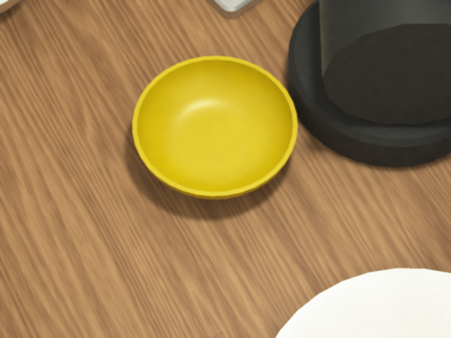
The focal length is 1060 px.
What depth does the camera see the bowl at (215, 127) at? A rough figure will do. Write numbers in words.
seventy-three centimetres
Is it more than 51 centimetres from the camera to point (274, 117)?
yep
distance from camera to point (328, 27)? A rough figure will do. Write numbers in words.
sixty-five centimetres
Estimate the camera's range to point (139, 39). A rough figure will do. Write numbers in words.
seventy-eight centimetres
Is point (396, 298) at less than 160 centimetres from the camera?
yep
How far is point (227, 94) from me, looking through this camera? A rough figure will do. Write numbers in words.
seventy-four centimetres
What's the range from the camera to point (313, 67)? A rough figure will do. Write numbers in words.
seventy-two centimetres
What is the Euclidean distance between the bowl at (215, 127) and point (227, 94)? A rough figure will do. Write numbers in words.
three centimetres
